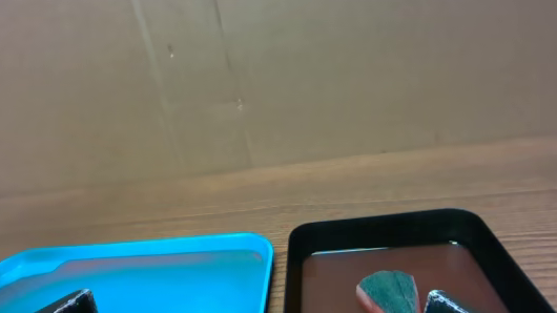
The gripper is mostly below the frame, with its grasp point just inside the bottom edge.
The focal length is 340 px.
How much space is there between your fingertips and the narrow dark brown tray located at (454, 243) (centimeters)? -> 32.9 centimeters.
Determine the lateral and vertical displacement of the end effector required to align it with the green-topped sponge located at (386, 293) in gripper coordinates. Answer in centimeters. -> 10.5 centimeters right, 13.0 centimeters down.
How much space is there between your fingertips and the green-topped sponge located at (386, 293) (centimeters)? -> 22.3 centimeters.
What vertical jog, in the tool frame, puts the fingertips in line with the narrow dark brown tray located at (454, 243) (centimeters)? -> 13.1 centimeters down.
